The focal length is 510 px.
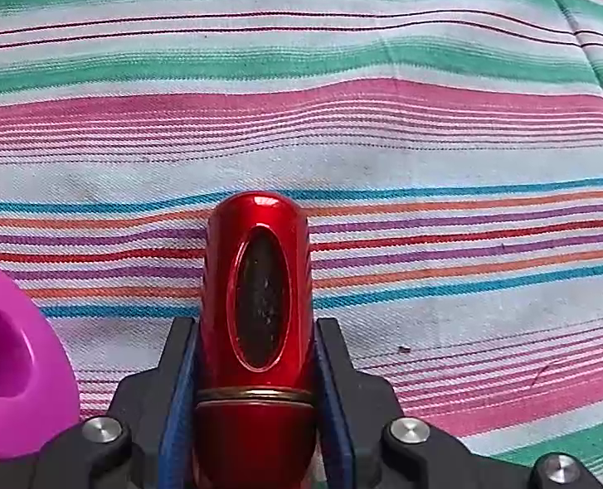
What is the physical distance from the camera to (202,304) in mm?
115

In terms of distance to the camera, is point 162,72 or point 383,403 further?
point 162,72

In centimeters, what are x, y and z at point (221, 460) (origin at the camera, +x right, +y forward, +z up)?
(-1.6, 9.9, -4.6)

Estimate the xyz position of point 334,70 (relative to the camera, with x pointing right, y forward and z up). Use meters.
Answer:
(0.012, 0.165, 0.059)

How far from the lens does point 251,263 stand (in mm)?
114

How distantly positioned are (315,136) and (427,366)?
0.07 meters

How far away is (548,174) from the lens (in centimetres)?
15.8

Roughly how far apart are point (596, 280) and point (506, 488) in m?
0.10

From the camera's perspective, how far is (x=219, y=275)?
0.11 m

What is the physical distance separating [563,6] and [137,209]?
211 mm

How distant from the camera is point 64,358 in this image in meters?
0.11

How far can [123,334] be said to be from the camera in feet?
0.40

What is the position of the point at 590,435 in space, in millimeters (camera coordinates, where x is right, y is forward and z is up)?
(83, 122, -56)

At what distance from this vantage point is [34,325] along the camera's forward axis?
0.11 metres

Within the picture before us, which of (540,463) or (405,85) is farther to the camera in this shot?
(405,85)

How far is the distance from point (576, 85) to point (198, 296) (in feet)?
0.55

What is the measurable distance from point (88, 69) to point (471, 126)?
5.19 inches

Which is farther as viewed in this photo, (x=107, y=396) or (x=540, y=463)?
(x=107, y=396)

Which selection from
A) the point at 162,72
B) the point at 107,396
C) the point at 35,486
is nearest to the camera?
the point at 35,486

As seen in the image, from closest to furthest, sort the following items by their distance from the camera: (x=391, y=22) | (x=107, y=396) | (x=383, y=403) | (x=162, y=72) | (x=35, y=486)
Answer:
(x=35, y=486) < (x=383, y=403) < (x=107, y=396) < (x=162, y=72) < (x=391, y=22)

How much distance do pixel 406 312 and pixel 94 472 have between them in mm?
89

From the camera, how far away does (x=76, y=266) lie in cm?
12.8

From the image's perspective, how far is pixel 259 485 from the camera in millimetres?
99
